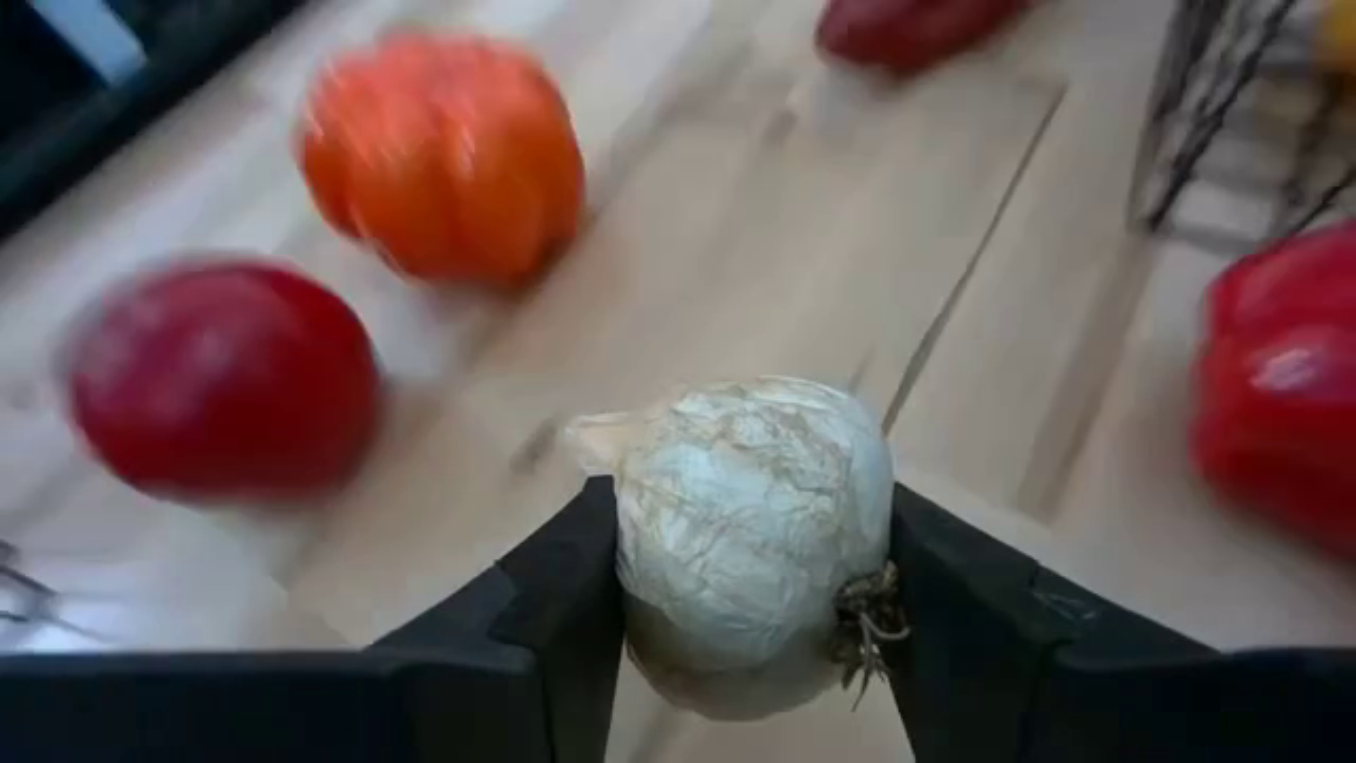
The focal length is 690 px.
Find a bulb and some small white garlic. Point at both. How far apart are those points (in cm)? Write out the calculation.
Bulb: at (636, 552), depth ~ 8.4 cm
Small white garlic: at (742, 520), depth ~ 8.1 cm
Difference across the image ~ 1.3 cm
Depth difference = 8.4 - 8.1 = 0.3 cm
Straight-line distance = sqrt(difference across the image**2 + depth difference**2) = sqrt(1.3**2 + 0.3**2) = 1.3 cm
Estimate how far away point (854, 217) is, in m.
0.217
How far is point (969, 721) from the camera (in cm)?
7.2
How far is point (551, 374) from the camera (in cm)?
20.5
